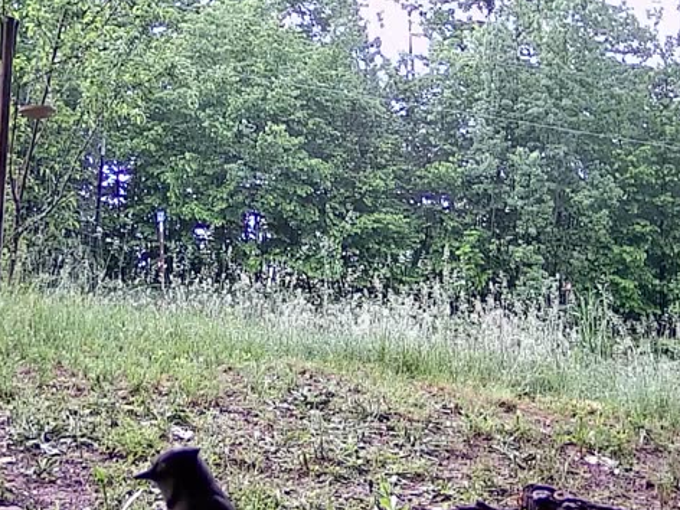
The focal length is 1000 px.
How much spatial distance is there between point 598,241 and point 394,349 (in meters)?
7.72

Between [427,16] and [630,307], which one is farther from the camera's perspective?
[427,16]

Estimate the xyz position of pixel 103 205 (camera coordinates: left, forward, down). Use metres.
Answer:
(2.83, 11.75, -0.58)

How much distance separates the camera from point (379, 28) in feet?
48.0

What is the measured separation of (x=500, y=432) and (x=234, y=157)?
8763 millimetres

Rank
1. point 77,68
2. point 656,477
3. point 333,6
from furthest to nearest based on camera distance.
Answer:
point 333,6, point 77,68, point 656,477

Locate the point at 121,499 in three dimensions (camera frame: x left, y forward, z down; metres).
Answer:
(0.68, 3.04, 0.76)

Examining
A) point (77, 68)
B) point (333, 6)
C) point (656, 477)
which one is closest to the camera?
point (656, 477)

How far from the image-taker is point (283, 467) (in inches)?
141

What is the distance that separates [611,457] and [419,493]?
1206 mm

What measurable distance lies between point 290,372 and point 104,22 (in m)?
5.06

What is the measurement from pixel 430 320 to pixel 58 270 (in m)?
2.98

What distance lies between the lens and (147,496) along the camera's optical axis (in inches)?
118

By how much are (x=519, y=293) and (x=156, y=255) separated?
422 centimetres

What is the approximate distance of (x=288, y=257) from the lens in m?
12.3

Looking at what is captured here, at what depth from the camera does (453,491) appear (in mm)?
3590

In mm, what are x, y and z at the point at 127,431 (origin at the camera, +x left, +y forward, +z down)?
(795, 3642, 659)

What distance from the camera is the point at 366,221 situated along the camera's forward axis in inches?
508

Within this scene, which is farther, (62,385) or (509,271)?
(509,271)

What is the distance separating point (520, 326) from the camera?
21.5 ft

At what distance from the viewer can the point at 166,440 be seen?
145 inches

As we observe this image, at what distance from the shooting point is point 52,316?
518 cm
